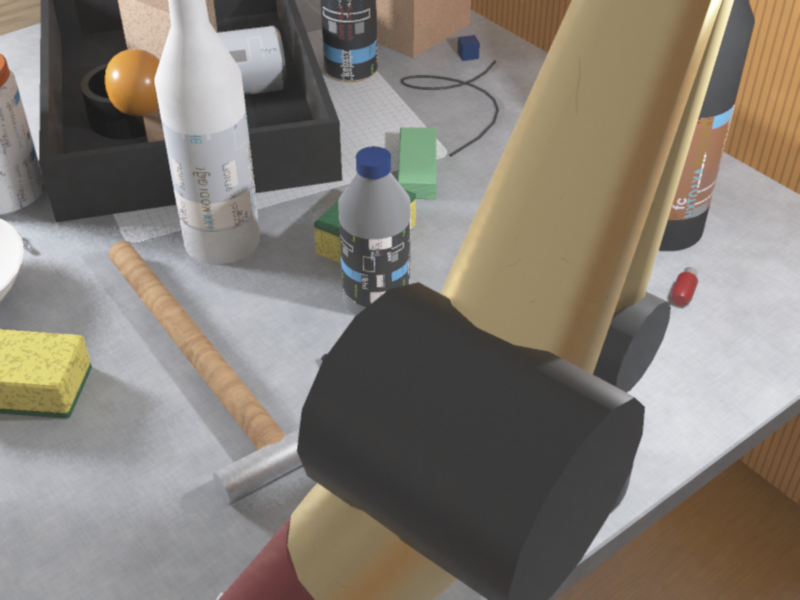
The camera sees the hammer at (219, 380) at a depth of 89.0 centimeters.
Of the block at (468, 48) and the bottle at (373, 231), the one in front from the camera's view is the bottle.
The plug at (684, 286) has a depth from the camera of 98.2 centimeters.
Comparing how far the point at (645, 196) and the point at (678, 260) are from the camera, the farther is the point at (678, 260).
